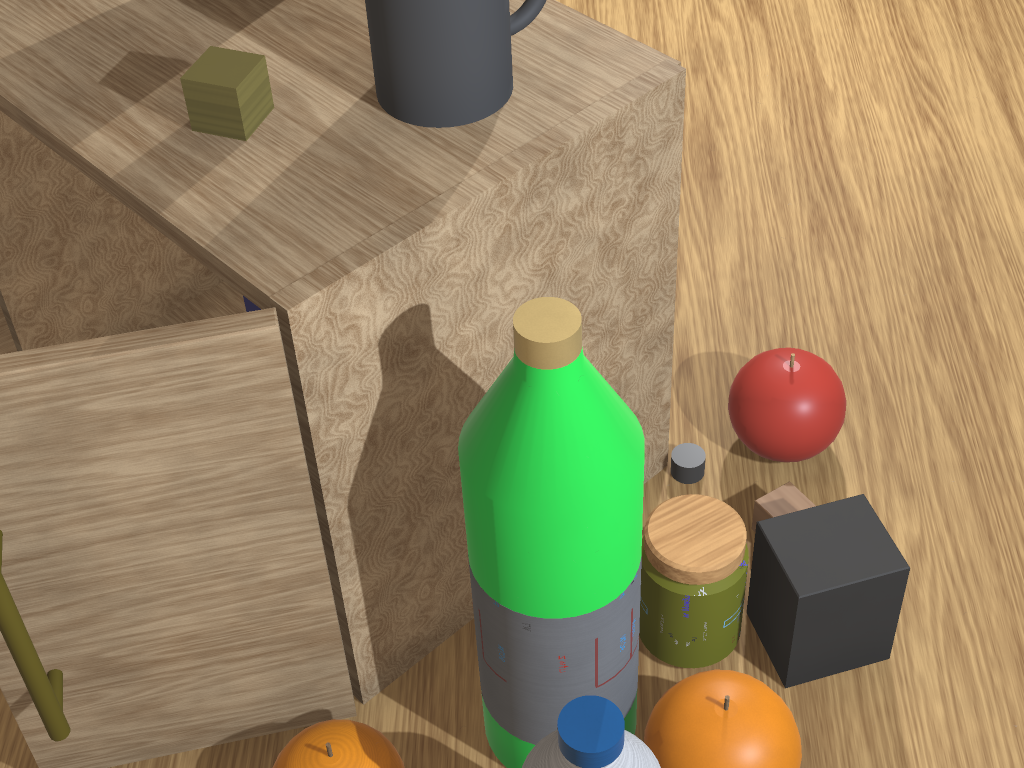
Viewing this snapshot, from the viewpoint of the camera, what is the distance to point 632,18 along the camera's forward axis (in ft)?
4.649

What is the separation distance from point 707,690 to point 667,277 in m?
0.244

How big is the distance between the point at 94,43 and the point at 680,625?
464 millimetres

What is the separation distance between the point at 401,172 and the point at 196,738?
1.150ft

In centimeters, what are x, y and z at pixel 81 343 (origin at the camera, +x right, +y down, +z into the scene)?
(-18.8, -1.8, 65.9)

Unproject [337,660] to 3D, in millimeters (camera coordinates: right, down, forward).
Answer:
(-97, 153, 835)

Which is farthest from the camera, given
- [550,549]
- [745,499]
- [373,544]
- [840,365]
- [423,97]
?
[840,365]

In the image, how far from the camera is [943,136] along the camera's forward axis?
4.144 feet

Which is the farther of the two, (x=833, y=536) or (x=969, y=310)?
(x=969, y=310)

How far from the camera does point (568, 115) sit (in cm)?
76.8

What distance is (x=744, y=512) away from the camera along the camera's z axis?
978 millimetres

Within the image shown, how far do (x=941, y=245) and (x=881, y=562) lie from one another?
16.04 inches

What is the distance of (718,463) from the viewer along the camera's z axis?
1.009m

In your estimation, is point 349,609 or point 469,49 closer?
point 469,49

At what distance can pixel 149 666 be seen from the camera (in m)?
0.803

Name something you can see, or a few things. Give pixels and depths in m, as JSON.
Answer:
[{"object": "bottle", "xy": [552, 533], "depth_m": 0.687}, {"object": "box", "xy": [825, 589], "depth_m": 0.822}]

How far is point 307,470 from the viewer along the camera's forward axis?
72.7 centimetres

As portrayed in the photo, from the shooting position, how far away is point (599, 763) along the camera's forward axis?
2.189 ft
